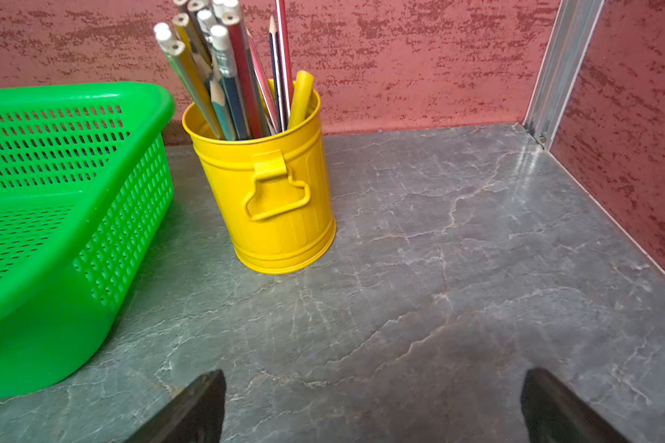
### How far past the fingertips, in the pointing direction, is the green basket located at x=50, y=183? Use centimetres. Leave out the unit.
23.5

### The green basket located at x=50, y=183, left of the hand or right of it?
left

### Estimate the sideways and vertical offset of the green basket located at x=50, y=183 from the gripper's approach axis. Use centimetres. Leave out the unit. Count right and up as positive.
-33.1, -3.2

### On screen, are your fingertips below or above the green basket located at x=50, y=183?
below

